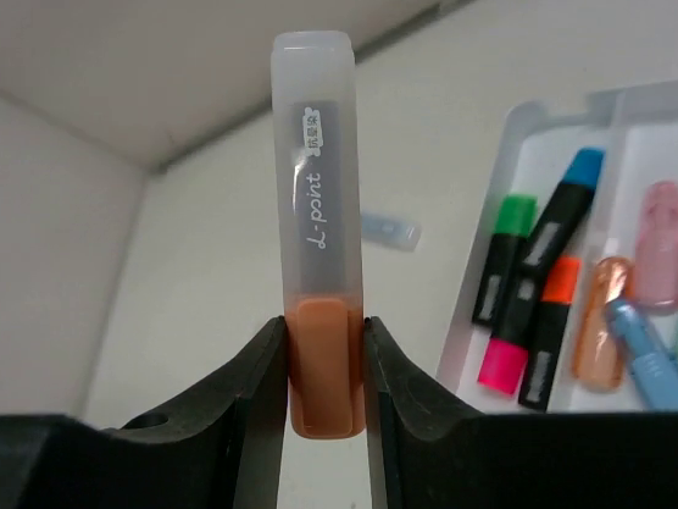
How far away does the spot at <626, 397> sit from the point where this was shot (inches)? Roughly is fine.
11 in from the camera.
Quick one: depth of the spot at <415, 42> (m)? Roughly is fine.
0.55 m from the camera.
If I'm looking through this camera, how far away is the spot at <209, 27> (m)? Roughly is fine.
Depth: 0.60 m.
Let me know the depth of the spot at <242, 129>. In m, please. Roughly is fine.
0.74 m from the camera.
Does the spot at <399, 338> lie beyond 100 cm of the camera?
no
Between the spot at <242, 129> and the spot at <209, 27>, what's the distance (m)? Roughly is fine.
I'd say 0.16 m.
